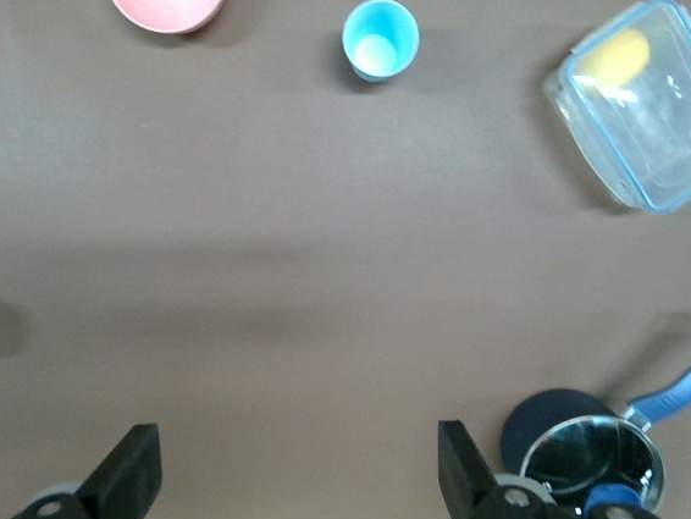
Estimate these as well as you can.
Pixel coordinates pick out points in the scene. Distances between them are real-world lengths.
Q: distance between pixel (26, 115) and pixel (575, 404)?
Approx. 77.3 centimeters
Depth estimate for pixel (402, 506), please.
Approx. 65.9 centimeters
How far from the camera would you say pixel (109, 373) is?
Approx. 62.6 centimeters
Say the depth of pixel (155, 84).
Approx. 56.7 centimeters
please estimate depth for pixel (397, 123)
Approx. 57.7 centimeters
